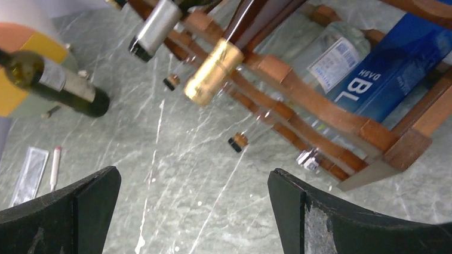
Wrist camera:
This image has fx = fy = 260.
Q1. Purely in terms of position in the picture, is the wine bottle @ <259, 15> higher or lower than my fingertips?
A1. Higher.

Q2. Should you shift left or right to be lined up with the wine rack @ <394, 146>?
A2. Right.

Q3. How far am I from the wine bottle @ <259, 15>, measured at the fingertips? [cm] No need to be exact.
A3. 16 centimetres.

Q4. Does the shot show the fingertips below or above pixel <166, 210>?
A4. Above.

